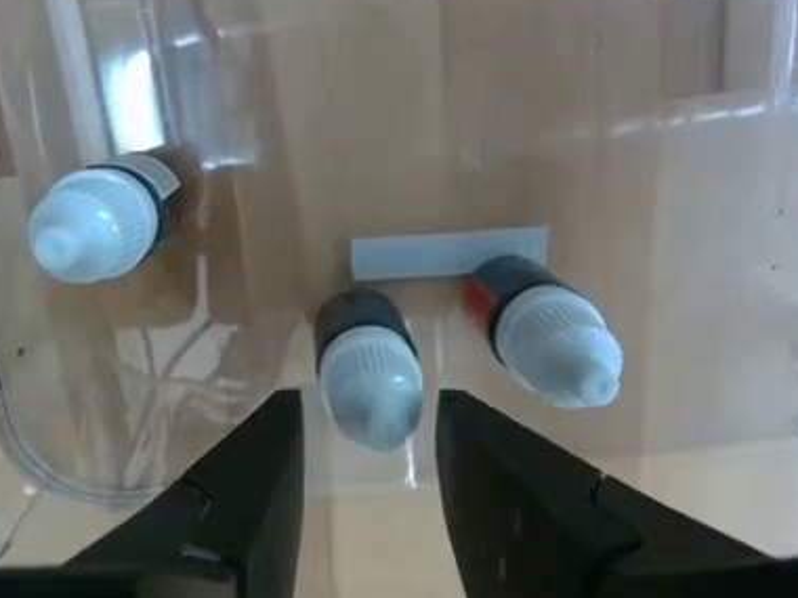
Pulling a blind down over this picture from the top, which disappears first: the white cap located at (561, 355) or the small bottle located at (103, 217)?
the small bottle

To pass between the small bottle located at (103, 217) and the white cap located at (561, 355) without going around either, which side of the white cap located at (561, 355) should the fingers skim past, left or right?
left

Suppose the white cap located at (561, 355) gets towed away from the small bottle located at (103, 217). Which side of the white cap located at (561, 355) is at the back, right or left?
left

